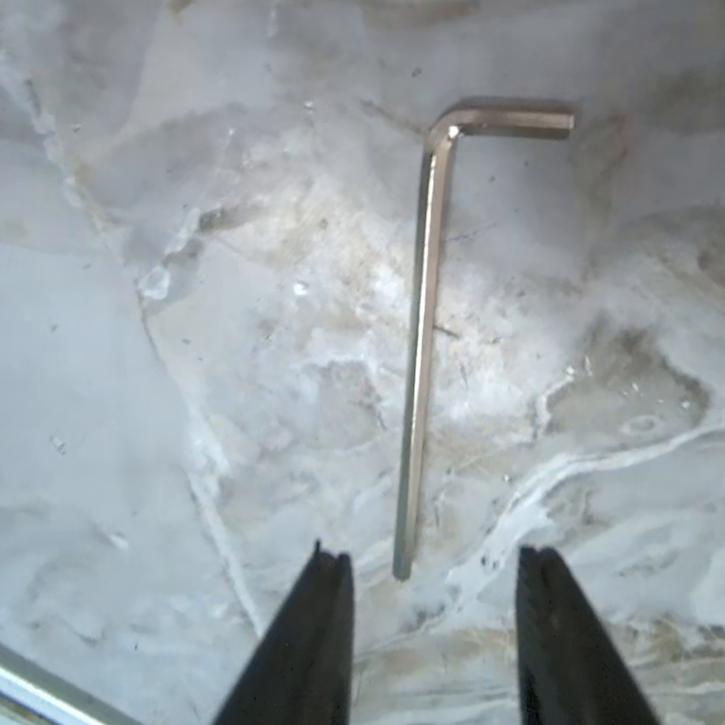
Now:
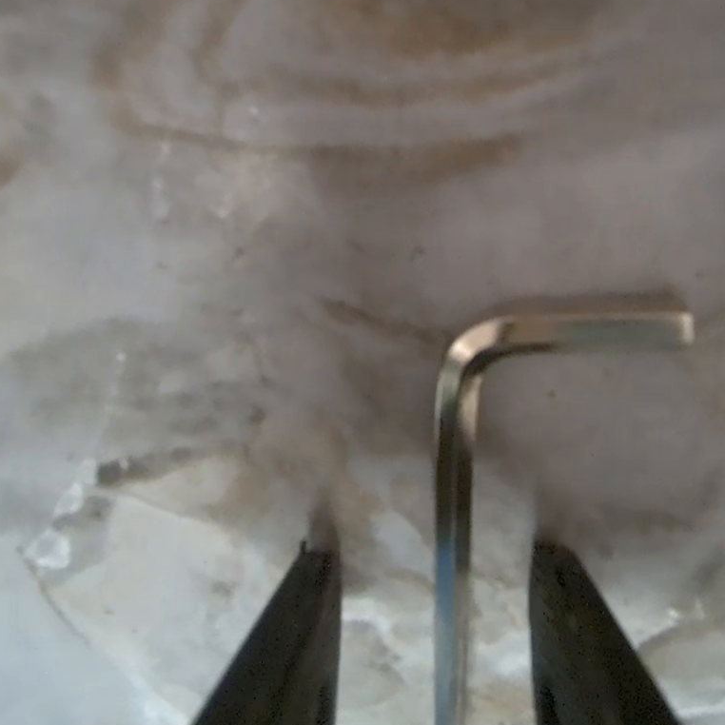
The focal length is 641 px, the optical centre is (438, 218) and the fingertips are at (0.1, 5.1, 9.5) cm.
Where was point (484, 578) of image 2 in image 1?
[443, 328]
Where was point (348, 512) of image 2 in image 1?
[358, 265]
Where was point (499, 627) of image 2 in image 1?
[451, 374]
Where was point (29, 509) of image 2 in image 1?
[149, 247]
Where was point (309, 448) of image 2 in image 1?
[338, 210]
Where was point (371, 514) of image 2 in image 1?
[373, 267]
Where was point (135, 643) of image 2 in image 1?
[198, 372]
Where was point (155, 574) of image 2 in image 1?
[223, 309]
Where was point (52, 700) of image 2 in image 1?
[128, 425]
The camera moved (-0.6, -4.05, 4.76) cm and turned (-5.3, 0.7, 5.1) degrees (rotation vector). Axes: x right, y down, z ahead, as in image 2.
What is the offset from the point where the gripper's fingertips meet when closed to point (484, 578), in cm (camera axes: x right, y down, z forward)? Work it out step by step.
In image 1: (443, 328)
Lens distortion: small
Corrected for the turn = (443, 328) rotated by (5.3, -0.7, -5.1) degrees = (442, 267)
Parallax in y = 267 − 578 = -311 px
Pixels from centre = 267 − 218 = 49 px
Depth = (focal length × move down − pixels from centre × move ahead) ÷ parallax = (641 × (-4.05) − 49 × 4.76) ÷ (-311) = (-2596.05 − 233.24) ÷ (-311) = -2829.29 ÷ (-311) = 9.1 cm
Right of the camera ≈ 0.7 cm
Down from the camera ≈ 4.8 cm
Offset = (right, down, depth) − fingertips = (0.7, 4.8, 9.1) − (0.1, 5.1, 9.5) = (0.6, -0.3, -0.4) cm
Is that point where the fingertips would close? yes
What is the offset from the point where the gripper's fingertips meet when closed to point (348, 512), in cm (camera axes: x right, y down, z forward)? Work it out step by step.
In image 1: (358, 265)
Lens distortion: small
Corrected for the turn = (358, 265) rotated by (5.3, -0.7, -5.1) degrees = (352, 213)
Parallax in y = 213 − 512 = -299 px
Pixels from centre = 213 − 218 = -5 px
Depth = (focal length × move down − pixels from centre × move ahead) ÷ parallax = (641 × (-4.05) − (-5) × 4.76) ÷ (-299) = (-2596.05 − (-23.8)) ÷ (-299) = -2572.25 ÷ (-299) = 8.6 cm
Right of the camera ≈ -1.2 cm
Down from the camera ≈ 3.7 cm
Offset = (right, down, depth) − fingertips = (-1.2, 3.7, 8.6) − (0.1, 5.1, 9.5) = (-1.3, -1.4, -0.9) cm
Is that point where the fingertips would close? maybe
